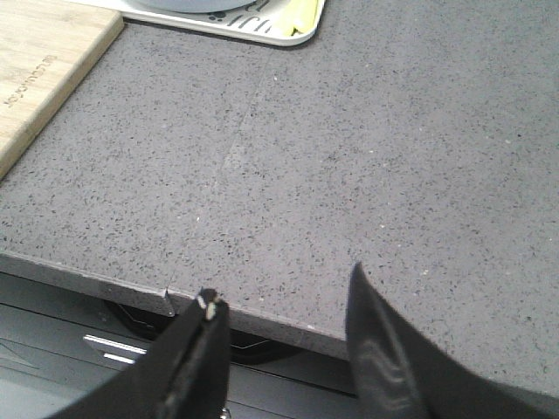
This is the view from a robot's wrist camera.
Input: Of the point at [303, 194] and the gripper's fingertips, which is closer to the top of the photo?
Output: the point at [303, 194]
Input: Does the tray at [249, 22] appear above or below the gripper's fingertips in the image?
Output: above
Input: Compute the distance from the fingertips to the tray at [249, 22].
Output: 16.0 in
